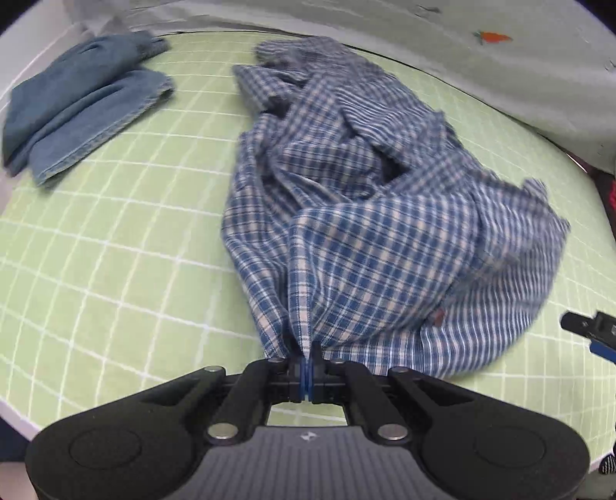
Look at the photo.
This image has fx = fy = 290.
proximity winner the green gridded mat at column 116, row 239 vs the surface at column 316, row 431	the surface at column 316, row 431
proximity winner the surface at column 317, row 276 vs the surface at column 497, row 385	the surface at column 317, row 276
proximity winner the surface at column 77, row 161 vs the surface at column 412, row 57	the surface at column 77, row 161
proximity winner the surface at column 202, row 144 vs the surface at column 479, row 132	the surface at column 202, row 144
